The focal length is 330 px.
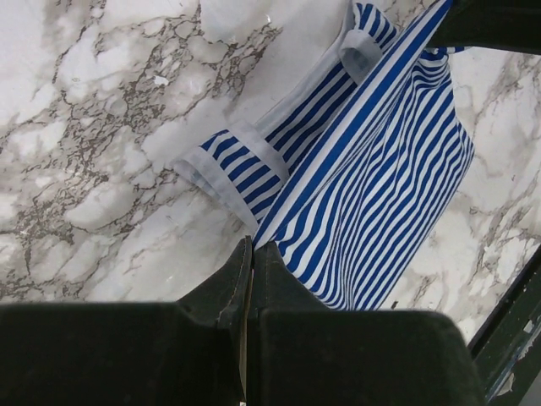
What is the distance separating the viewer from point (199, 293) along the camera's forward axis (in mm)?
85

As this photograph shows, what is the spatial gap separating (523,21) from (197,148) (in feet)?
0.62

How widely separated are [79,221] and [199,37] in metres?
0.13

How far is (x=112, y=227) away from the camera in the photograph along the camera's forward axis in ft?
0.66

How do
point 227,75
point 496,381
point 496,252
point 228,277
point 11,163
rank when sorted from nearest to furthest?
point 228,277 → point 11,163 → point 227,75 → point 496,252 → point 496,381

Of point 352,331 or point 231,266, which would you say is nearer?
point 352,331

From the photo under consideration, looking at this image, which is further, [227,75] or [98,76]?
[227,75]

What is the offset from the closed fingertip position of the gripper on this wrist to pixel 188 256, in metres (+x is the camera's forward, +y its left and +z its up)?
(0.075, 0.051, -0.015)

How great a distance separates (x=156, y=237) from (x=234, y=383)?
0.532 feet

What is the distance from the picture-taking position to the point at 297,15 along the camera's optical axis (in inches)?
9.13

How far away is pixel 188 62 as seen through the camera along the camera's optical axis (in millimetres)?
207

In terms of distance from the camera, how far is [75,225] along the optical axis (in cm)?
19.4

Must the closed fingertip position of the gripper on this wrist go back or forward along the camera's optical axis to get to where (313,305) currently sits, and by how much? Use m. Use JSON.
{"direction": "back", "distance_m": 0.072}

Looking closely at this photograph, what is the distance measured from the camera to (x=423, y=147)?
0.866 feet

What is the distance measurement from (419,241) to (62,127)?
285mm

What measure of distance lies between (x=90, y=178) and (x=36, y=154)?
2.9 centimetres

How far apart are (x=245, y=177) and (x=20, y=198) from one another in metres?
0.13

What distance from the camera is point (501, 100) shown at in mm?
333

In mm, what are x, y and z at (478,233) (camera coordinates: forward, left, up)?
(347, -218, -27)

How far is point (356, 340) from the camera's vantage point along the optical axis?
0.106ft

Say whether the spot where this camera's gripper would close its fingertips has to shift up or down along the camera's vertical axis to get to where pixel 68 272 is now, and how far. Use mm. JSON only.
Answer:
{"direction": "down", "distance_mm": 20}

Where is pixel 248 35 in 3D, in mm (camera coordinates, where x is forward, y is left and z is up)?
(220, 16, 115)

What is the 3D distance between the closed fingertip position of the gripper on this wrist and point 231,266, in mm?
42

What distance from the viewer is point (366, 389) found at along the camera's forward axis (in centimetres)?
3.0

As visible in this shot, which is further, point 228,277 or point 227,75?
point 227,75

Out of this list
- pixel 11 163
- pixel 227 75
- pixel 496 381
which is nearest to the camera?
pixel 11 163

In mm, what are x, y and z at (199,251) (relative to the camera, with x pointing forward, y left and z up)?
(227, 50, -31)
